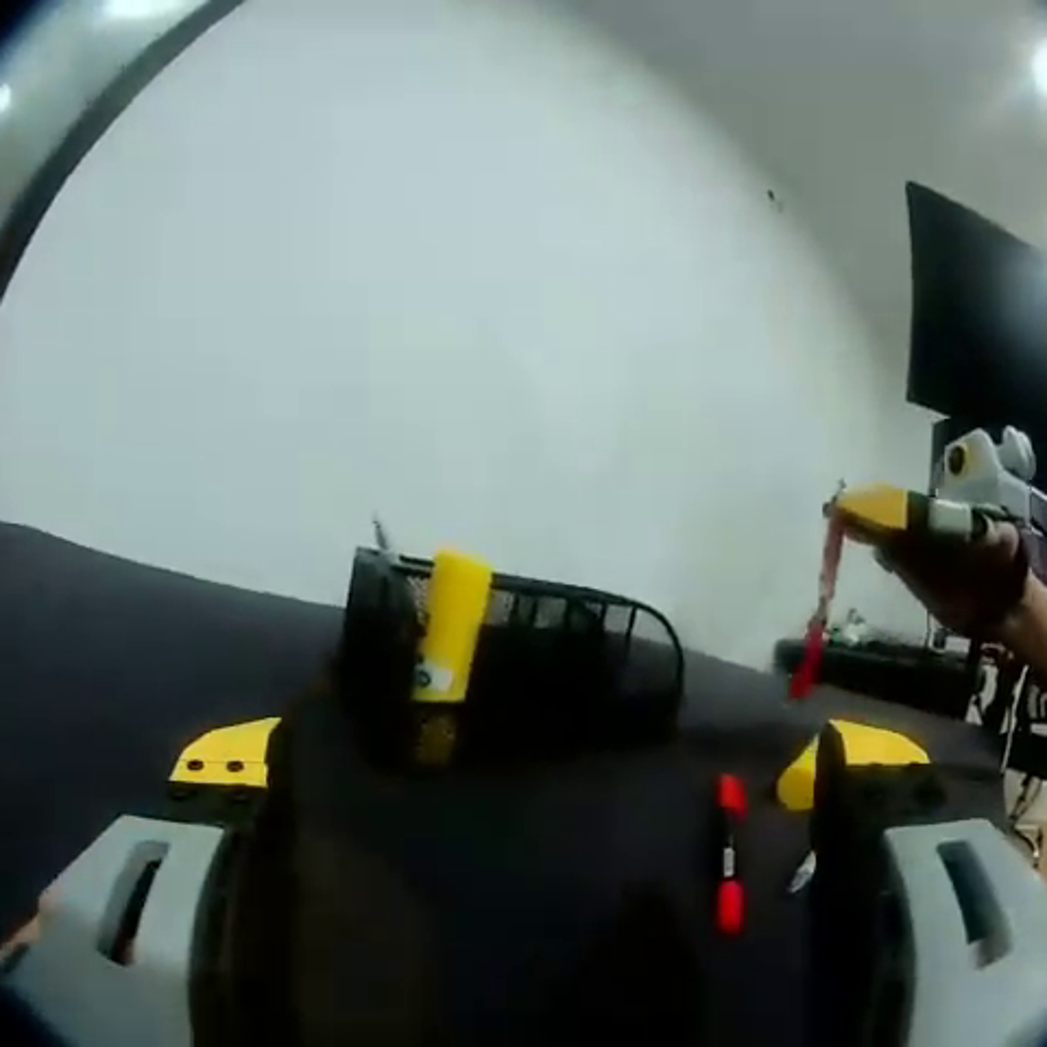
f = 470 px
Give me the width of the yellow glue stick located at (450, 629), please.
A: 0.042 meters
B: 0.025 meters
B: 0.025 meters
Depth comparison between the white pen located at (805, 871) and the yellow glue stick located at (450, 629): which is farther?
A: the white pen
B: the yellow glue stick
B: the yellow glue stick
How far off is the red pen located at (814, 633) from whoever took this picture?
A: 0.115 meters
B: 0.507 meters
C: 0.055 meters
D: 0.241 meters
D: 0.241 meters
